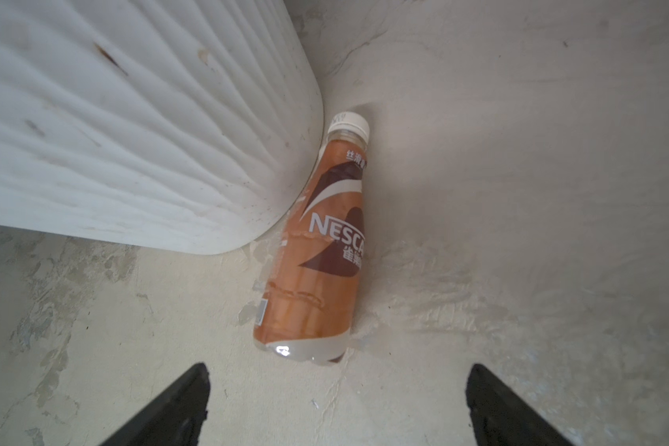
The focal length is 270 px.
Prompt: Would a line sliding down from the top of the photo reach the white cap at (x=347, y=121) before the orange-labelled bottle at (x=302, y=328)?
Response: yes

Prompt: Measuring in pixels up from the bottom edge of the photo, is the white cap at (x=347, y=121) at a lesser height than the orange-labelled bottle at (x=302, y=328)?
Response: no

